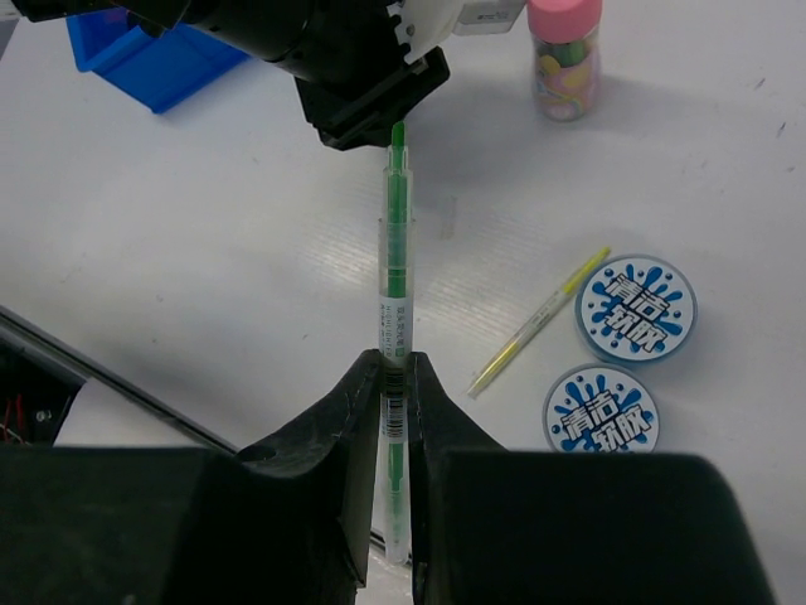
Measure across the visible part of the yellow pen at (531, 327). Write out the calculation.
Real span: about 14.5 cm
Edge pixels: (467, 394), (609, 247)
Span in the image = sqrt((609 - 467)^2 + (394 - 247)^2) = 204 px
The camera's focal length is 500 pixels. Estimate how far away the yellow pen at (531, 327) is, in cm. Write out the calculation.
Depth = focal length * real span / span in the image = 500 * 14.5 / 204 = 35.5 cm
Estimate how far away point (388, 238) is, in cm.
12.7
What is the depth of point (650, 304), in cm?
27.2
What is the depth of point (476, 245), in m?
0.380
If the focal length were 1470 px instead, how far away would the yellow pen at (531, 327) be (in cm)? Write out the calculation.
Depth = focal length * real span / span in the image = 1470 * 14.5 / 204 = 104.5 cm
